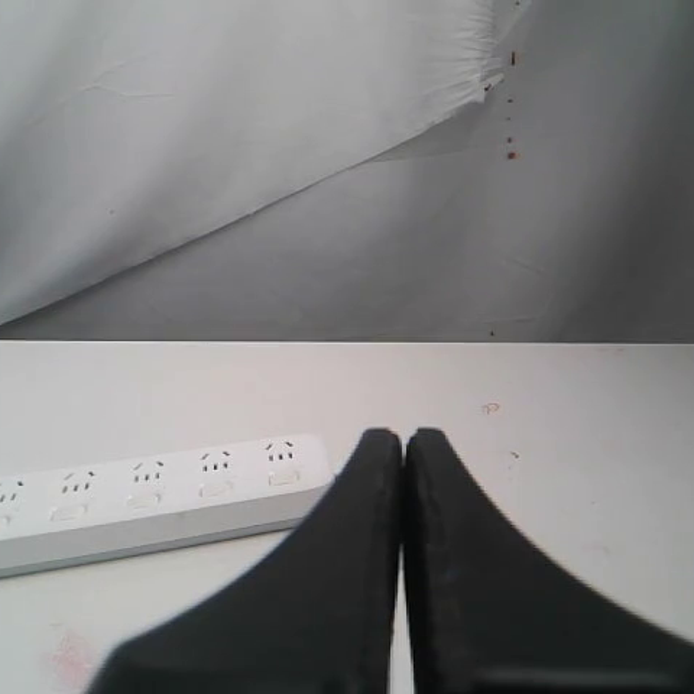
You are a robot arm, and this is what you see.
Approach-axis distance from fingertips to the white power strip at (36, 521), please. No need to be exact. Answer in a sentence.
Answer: Ignoring sideways offset, the white power strip at (36, 521) is ahead of the fingertips along the tool axis by 24cm.
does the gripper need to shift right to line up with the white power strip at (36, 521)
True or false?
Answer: False.
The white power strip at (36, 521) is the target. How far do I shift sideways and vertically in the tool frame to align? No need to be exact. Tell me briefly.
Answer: It's 20cm to the left and 17cm down.
